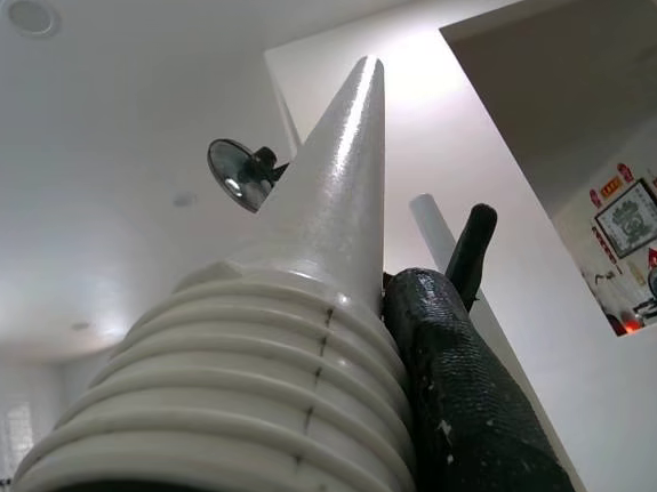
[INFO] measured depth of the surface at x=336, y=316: 6.7 centimetres
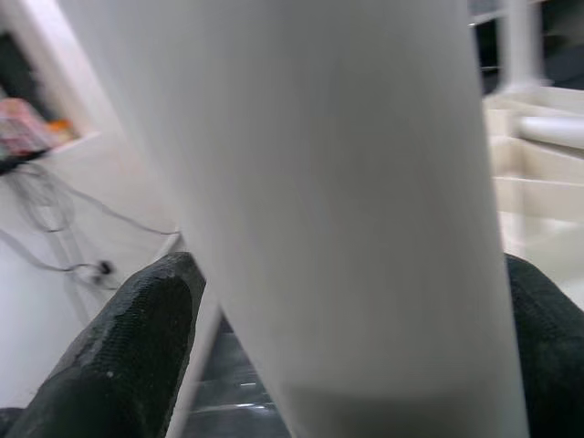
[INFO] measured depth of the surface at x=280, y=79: 5.1 centimetres
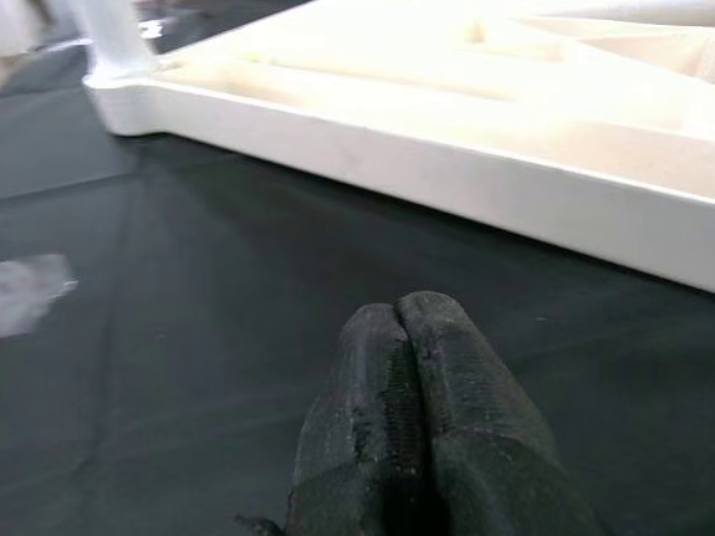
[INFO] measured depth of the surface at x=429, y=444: 6.2 centimetres
